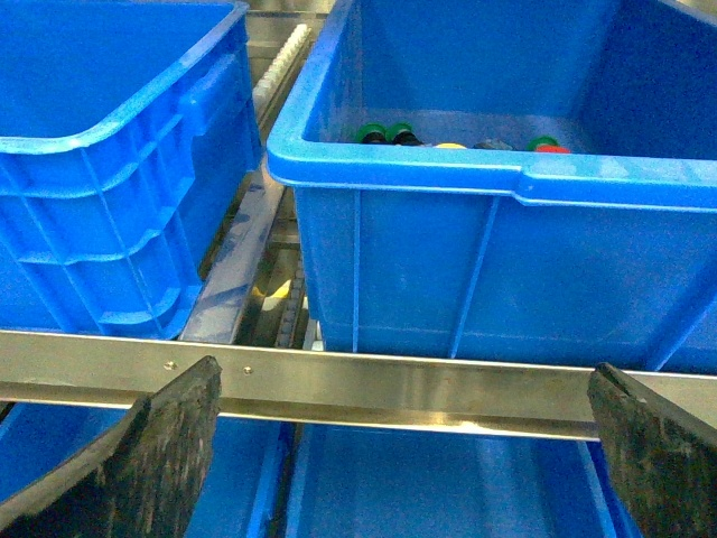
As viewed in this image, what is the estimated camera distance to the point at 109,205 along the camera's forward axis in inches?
9.82

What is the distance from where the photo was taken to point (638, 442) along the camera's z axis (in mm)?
85

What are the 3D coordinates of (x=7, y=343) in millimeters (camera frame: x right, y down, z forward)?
(-226, 44, 285)

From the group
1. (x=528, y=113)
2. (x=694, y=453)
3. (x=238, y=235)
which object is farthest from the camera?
(x=528, y=113)

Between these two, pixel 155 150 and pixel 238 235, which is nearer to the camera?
pixel 155 150

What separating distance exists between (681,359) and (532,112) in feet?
1.47

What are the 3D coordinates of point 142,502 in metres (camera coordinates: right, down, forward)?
(-0.035, 0.037, 0.072)

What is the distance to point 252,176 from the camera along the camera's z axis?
50.3 cm

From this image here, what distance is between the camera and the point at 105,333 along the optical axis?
31.1 centimetres

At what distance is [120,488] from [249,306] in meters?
0.29

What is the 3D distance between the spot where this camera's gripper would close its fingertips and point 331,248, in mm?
153

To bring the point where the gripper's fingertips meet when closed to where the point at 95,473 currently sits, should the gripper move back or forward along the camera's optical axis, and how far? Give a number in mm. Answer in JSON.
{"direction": "back", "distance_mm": 37}

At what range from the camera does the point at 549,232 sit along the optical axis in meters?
0.22

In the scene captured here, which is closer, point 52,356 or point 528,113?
point 52,356

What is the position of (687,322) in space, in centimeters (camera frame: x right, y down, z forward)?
(19.3, 2.8, 26.0)

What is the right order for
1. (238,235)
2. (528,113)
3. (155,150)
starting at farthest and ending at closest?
1. (528,113)
2. (238,235)
3. (155,150)

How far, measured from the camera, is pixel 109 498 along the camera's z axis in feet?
0.21

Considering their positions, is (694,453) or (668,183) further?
(668,183)

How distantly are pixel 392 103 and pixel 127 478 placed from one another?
644mm

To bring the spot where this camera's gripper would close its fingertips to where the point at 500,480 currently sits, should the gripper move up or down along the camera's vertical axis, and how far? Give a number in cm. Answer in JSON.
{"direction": "down", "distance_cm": 32.4}

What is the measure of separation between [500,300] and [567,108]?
48.7 cm

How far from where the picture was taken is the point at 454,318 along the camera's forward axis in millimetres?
282

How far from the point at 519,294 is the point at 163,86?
9.91 inches

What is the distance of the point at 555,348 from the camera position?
29.5 cm

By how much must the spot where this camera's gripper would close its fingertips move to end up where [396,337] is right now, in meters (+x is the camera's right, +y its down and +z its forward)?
(0.016, 0.021, 0.200)

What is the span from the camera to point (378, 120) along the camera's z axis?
0.66m

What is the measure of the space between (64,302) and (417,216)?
24.8 cm
